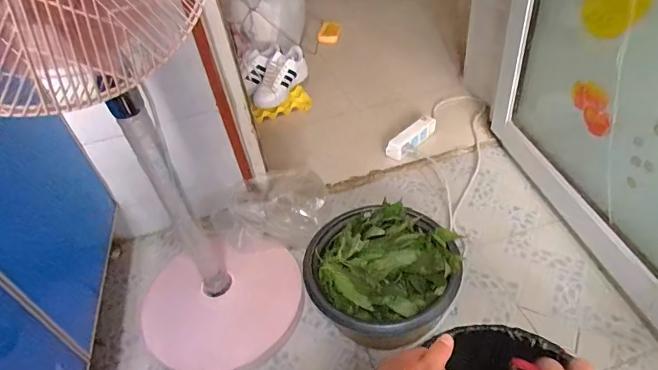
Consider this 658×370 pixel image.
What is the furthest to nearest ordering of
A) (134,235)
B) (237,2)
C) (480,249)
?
(237,2) > (134,235) > (480,249)

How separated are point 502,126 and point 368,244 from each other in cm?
59.6

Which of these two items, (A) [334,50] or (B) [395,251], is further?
(A) [334,50]

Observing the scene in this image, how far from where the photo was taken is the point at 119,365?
0.815 metres

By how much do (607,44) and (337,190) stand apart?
25.78 inches

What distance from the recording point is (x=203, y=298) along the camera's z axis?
32.34 inches

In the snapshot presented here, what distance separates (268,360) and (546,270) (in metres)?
0.588

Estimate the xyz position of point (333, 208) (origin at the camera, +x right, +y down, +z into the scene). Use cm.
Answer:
(1.1, 6.0, 106.6)

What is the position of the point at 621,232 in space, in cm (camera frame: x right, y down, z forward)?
(53.1, 8.7, 76.1)

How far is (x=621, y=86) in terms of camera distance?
0.697m

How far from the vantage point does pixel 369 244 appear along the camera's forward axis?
760 millimetres

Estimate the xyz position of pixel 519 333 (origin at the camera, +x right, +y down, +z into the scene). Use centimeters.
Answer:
(23.0, 17.8, 50.4)

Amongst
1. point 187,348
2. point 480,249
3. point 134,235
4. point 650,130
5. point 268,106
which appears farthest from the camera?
point 268,106

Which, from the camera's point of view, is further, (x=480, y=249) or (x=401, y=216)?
(x=480, y=249)

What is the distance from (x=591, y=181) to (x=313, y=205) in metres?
0.576

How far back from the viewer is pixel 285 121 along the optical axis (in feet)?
4.560

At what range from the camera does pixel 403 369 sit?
39.8 centimetres

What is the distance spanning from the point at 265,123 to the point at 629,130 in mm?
971

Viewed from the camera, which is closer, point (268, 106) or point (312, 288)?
point (312, 288)

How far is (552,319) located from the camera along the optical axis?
786 mm

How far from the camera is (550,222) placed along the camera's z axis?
95.0 centimetres

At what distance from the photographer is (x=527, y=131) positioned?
1.040 m

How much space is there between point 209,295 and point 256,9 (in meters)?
1.175
